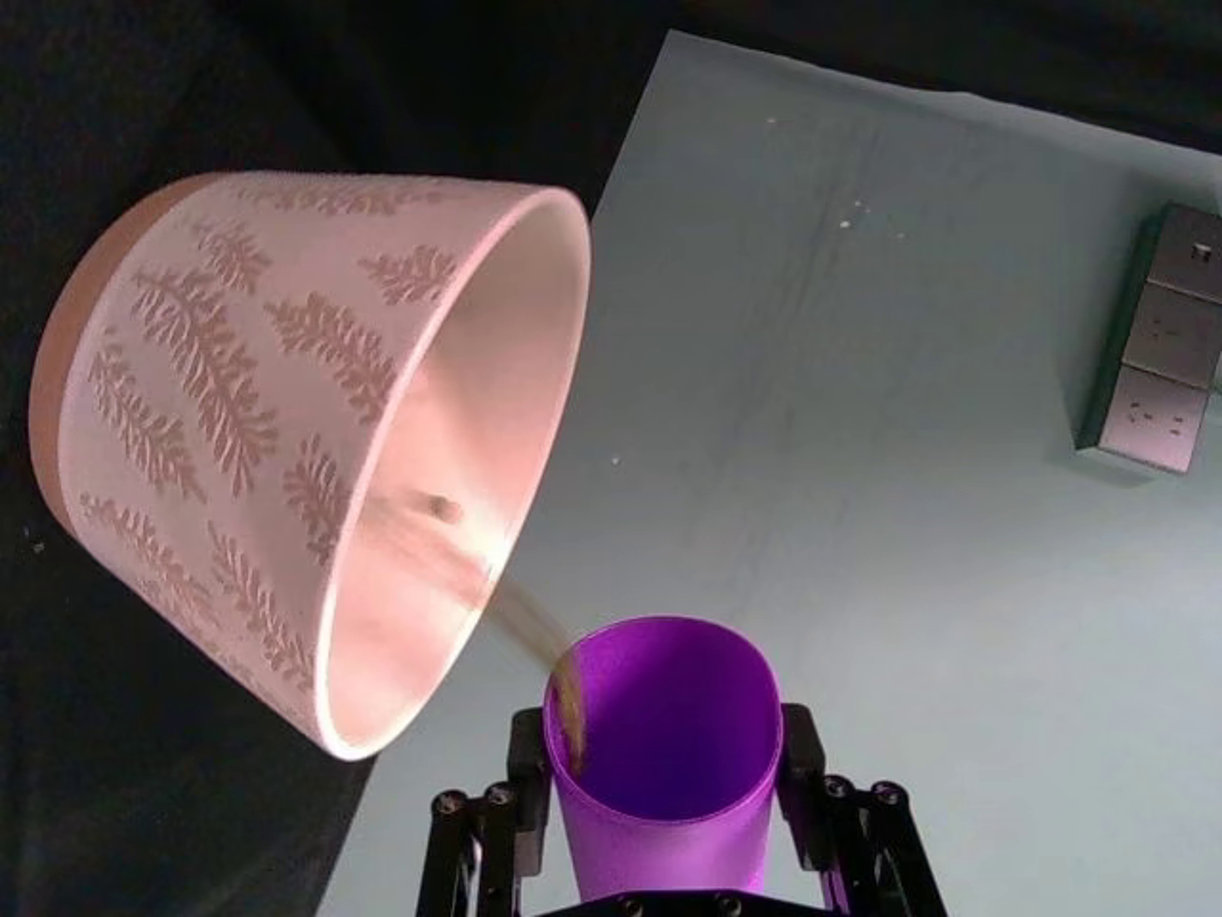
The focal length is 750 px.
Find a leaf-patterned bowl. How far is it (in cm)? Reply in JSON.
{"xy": [308, 423], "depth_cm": 11.5}
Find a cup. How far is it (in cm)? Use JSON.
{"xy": [667, 767], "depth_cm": 17.5}
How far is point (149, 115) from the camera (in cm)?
14.6
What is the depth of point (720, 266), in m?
0.784
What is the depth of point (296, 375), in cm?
11.8
